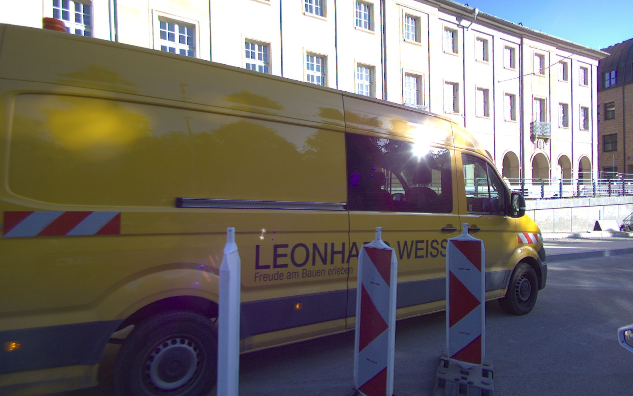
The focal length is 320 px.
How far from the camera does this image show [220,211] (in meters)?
2.40

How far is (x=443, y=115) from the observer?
12.4 ft

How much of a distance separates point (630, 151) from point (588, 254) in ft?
133

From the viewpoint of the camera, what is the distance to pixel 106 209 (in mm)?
2015

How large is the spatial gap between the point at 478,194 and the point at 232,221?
6.65 feet

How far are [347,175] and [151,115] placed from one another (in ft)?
5.32

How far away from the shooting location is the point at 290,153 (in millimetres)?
2733

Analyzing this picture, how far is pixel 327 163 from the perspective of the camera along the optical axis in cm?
292

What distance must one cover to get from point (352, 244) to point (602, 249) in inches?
471

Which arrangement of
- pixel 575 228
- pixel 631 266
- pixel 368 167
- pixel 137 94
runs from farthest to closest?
pixel 575 228, pixel 631 266, pixel 368 167, pixel 137 94

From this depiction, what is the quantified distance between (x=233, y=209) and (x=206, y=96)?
83 cm

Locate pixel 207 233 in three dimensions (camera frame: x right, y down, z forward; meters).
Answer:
(-0.81, 0.23, 2.35)

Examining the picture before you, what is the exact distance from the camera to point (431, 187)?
10.3 ft

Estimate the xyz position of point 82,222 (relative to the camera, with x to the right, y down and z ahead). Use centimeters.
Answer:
(-140, 12, 192)

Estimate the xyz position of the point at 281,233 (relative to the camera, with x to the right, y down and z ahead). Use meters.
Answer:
(-0.31, 0.26, 2.63)

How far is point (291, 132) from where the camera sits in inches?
108

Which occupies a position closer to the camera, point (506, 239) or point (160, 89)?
point (160, 89)

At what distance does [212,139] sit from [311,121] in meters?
0.88

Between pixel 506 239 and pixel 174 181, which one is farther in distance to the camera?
pixel 506 239

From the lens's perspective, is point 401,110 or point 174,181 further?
point 401,110

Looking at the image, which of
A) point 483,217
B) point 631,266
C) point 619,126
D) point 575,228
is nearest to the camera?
point 483,217

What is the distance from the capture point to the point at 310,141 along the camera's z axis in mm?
2860

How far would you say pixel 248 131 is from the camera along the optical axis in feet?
8.39
